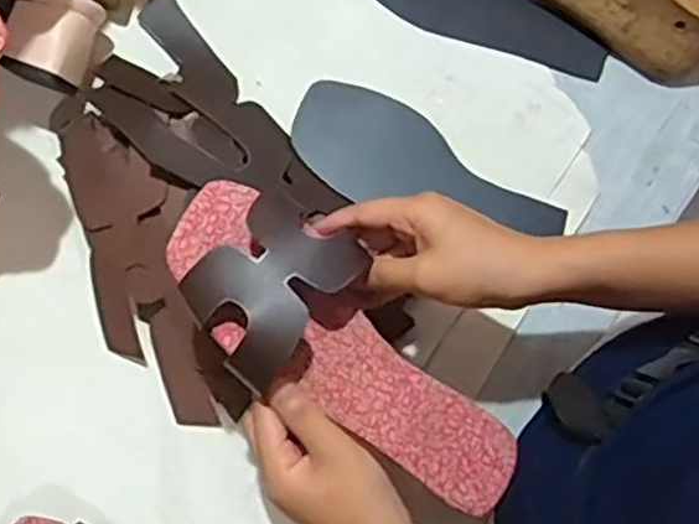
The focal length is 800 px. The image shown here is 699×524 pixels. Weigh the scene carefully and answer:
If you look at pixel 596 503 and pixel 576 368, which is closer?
pixel 596 503

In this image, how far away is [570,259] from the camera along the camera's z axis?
0.424 meters

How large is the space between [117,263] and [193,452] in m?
0.136

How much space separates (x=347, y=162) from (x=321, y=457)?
9.01 inches

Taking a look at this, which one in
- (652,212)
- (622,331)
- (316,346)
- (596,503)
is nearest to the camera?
(596,503)

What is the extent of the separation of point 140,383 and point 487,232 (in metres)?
0.264

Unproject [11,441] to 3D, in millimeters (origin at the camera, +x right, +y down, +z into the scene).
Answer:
(-228, 121, 553)

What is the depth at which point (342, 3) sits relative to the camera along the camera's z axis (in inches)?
23.62

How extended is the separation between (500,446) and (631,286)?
0.418 ft

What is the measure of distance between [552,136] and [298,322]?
0.261 meters

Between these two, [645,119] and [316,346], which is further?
[645,119]

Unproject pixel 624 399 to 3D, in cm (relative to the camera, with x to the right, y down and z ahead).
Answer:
(14.9, 7.4, 43.7)

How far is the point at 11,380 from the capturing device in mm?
560

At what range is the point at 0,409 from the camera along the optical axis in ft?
1.826

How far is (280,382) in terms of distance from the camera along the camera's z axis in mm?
438

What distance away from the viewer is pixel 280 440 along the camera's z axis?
0.436 meters

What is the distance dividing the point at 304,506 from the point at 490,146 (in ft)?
0.943

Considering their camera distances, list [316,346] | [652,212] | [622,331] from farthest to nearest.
[652,212] > [622,331] > [316,346]

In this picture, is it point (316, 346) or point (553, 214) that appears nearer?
point (316, 346)

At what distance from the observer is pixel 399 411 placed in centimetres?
46.6

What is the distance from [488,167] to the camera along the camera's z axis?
1.883 ft

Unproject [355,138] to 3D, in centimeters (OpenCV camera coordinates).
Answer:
(0.4, -9.1, 58.1)

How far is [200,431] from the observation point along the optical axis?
0.545 m
